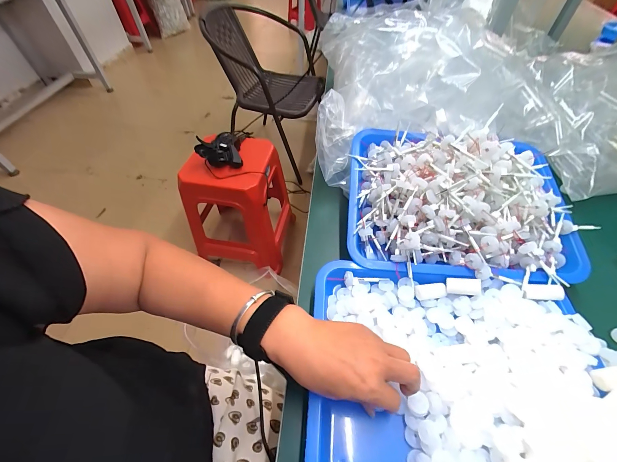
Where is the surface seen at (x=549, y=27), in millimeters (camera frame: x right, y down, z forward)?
(860, -728, 996)

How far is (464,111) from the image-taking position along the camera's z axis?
1.535 ft

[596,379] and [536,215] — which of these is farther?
[536,215]

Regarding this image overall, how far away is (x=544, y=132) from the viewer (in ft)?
1.67

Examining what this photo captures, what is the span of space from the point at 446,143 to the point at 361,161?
0.13 metres

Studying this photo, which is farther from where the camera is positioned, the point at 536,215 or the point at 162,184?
the point at 162,184

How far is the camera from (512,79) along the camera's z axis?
49.1cm

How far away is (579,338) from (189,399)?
494 mm

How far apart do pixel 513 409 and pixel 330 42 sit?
0.87 meters

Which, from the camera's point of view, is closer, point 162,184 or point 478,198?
point 478,198

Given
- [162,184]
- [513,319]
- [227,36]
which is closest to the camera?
[513,319]

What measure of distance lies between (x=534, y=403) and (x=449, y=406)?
84 mm

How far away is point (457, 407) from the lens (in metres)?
0.29

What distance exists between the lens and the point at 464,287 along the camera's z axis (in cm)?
36.9

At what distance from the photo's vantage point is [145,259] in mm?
300

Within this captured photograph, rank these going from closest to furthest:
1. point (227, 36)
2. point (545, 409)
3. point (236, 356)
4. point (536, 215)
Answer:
point (545, 409)
point (536, 215)
point (236, 356)
point (227, 36)

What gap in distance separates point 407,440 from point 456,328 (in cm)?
14.0

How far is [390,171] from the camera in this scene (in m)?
0.41

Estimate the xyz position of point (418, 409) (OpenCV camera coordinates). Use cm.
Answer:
(11.5, 18.8, 29.3)

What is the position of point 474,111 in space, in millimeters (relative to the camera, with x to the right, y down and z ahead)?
(279, -202, 469)

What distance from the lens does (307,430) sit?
0.911 ft

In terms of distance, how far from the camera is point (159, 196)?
1733 millimetres

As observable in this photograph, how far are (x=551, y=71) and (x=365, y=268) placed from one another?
2.071 ft
